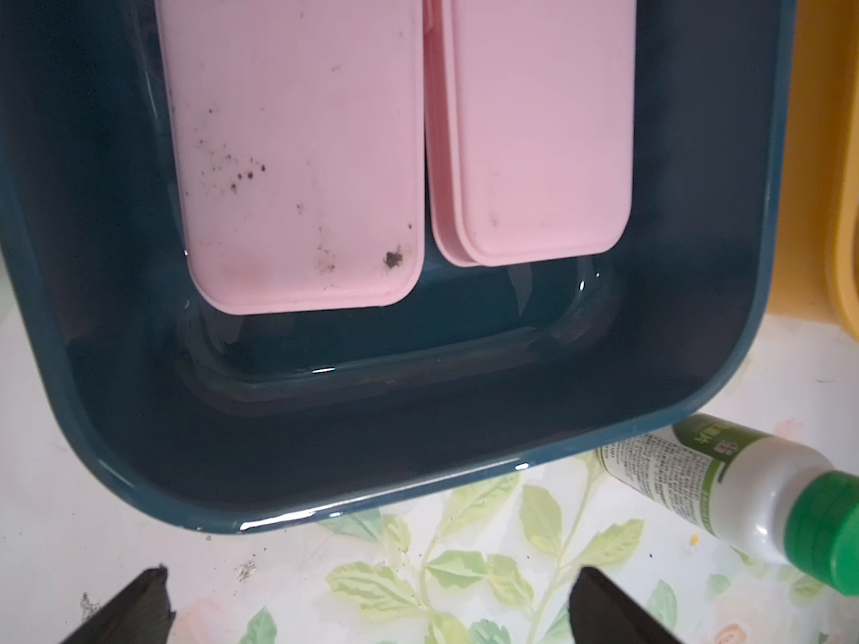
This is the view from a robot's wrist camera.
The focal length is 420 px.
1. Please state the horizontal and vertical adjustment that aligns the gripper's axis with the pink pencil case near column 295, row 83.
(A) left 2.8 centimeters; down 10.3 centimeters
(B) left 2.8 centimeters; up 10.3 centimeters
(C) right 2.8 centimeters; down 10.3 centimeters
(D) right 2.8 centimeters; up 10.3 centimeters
B
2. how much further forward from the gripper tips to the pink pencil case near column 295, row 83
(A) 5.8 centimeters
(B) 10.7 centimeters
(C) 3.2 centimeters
B
